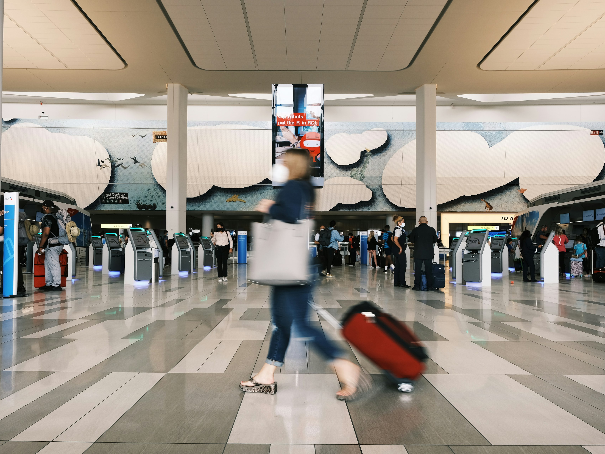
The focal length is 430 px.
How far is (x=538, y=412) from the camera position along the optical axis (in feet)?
7.51

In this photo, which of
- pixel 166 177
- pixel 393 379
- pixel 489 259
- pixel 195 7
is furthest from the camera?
pixel 166 177

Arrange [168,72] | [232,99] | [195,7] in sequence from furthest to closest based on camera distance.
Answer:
[232,99], [168,72], [195,7]

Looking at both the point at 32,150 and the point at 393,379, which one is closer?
the point at 393,379

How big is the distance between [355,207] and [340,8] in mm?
15570

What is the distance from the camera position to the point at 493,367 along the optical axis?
3119mm

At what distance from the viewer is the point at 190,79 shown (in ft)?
55.8

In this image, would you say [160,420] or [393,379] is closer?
[160,420]

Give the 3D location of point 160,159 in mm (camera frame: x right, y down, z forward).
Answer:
(-8468, -4047, 25352)

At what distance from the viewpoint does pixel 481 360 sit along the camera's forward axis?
329cm

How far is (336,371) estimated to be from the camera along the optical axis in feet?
9.92

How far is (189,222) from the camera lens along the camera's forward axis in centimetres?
3048

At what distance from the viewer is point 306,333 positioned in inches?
96.4

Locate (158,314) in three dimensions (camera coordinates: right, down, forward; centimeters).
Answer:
(-185, 112, 547)

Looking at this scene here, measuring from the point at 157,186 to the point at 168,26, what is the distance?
14309 mm

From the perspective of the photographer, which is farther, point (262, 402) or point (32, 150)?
point (32, 150)

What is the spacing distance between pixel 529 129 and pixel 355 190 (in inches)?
415

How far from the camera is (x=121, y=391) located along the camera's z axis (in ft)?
8.44

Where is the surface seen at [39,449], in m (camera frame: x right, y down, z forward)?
(-1.14, 0.96, 1.83)

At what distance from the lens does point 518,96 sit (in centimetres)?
2443

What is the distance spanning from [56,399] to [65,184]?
26.4 meters

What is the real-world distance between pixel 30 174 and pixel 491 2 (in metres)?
25.2

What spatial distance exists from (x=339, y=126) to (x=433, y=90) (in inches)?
337
